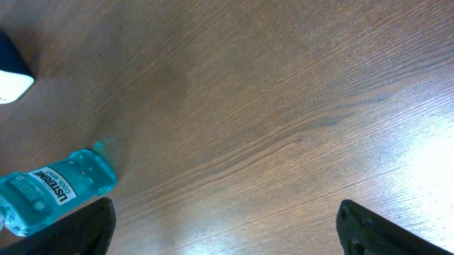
- From the camera's view, does the white barcode scanner at pixel (16, 76) sit left or right of the gripper?
[1] right
[2] left
- [2] left
- Is the mouthwash bottle at pixel (41, 193) close enough for the gripper's fingertips, given they can travel 19 inches at most?
[1] Yes
[2] No
- [1] Yes
- The mouthwash bottle at pixel (41, 193) stays where it is. Does the white barcode scanner at pixel (16, 76) need to move up or down in the image to get there?
[1] up
[2] down
- [2] down
